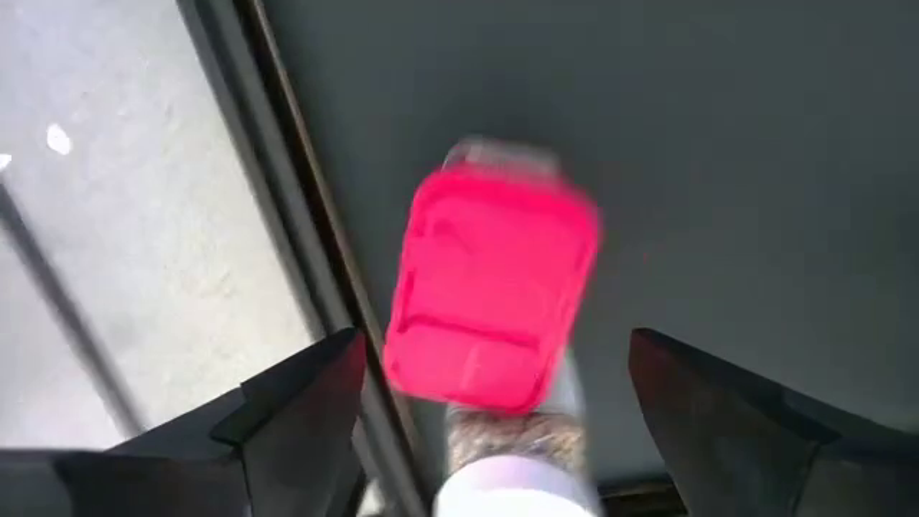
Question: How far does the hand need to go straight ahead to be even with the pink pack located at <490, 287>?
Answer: 14 mm.

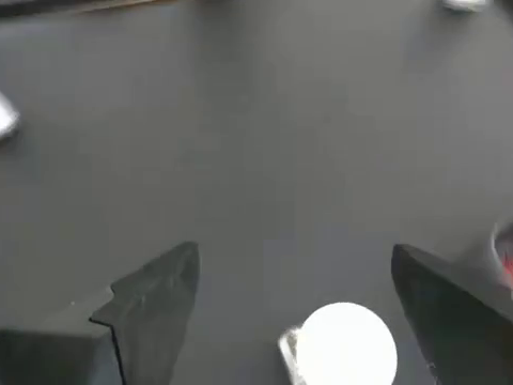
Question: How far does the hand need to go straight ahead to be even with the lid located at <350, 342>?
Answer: 29 mm.

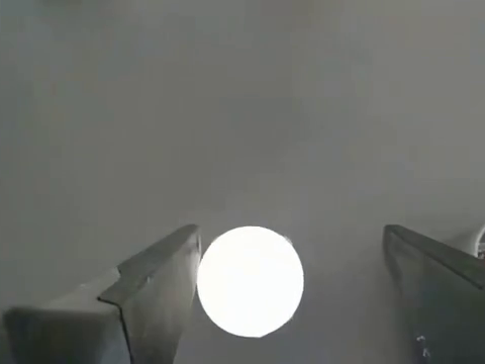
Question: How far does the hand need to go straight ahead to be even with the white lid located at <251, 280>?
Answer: 16 mm.

